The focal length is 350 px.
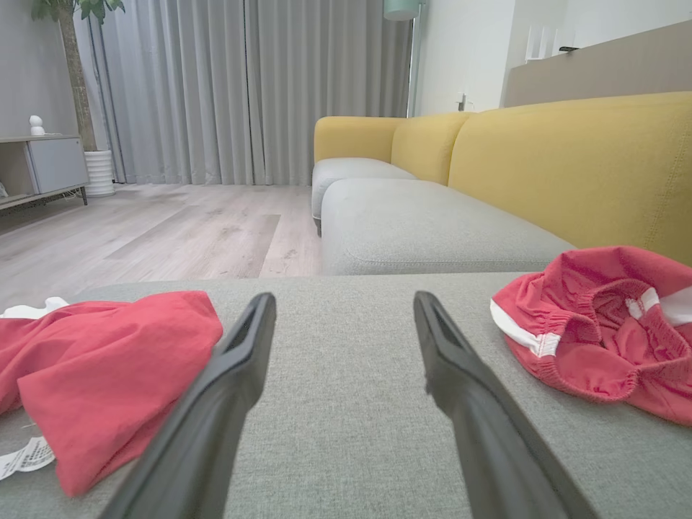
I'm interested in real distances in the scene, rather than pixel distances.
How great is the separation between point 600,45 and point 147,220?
2388mm

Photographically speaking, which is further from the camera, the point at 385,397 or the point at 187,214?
the point at 187,214

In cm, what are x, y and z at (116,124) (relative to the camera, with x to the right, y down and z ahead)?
(-220.7, -130.3, 336.8)

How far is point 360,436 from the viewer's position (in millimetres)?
230

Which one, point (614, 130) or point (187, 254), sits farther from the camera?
point (187, 254)

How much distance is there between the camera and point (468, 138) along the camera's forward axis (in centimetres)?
152.4

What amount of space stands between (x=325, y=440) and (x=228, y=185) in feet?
12.08

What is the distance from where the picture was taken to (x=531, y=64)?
5.281 ft

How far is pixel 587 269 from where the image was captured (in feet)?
1.08

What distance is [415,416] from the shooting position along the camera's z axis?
246 millimetres

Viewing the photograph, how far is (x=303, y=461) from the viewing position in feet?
0.70

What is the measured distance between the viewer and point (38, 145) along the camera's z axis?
2.08 m

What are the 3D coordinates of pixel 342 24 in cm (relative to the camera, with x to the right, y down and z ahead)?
(-2.9, -218.8, 333.9)

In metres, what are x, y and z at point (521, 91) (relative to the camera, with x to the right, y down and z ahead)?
(0.833, -0.799, 1.692)

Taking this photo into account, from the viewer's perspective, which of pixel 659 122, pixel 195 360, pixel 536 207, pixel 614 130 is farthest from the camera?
pixel 536 207

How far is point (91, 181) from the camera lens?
2.78 metres

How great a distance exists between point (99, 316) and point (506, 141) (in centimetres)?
129.3

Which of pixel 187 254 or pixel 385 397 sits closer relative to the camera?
pixel 385 397

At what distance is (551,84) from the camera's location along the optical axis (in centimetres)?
146.9

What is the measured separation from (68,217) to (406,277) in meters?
2.58

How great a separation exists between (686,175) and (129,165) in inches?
159.73

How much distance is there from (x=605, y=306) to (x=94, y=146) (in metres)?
3.58

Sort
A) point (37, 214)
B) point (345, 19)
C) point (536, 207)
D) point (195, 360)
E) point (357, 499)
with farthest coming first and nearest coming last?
1. point (345, 19)
2. point (37, 214)
3. point (536, 207)
4. point (195, 360)
5. point (357, 499)
